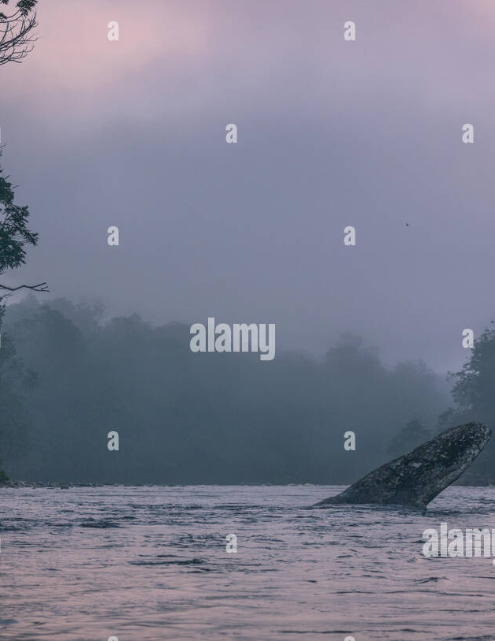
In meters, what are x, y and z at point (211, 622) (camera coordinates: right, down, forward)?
(-0.31, 2.58, 8.05)

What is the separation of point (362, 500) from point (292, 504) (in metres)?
4.48

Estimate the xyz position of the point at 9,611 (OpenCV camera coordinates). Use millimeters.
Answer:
(-2130, 2605, 8424)

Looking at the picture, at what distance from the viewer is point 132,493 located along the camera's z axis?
157 ft

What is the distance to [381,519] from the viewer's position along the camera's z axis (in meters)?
23.5

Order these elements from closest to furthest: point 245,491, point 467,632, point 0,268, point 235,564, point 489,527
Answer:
1. point 467,632
2. point 235,564
3. point 489,527
4. point 0,268
5. point 245,491

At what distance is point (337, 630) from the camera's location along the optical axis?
7.71 metres

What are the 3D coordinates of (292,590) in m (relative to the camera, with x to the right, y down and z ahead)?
(0.48, 2.94, 10.27)

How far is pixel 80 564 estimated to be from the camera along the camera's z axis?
498 inches

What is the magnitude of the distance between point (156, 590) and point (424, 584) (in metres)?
3.12

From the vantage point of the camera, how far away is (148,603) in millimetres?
9116

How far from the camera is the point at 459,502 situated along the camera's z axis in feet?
118

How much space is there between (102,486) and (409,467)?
4024 centimetres

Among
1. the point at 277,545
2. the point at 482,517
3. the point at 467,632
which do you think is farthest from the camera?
the point at 482,517

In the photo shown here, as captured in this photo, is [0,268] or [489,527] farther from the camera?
[0,268]

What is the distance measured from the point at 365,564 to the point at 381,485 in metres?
17.5

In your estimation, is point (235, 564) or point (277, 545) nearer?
point (235, 564)

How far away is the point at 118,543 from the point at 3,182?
83.7 ft

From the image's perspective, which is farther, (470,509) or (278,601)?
(470,509)

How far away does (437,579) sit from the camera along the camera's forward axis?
11.4 meters

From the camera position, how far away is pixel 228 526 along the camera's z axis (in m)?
21.6

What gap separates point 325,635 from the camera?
744 centimetres

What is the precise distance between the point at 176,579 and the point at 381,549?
17.3 feet
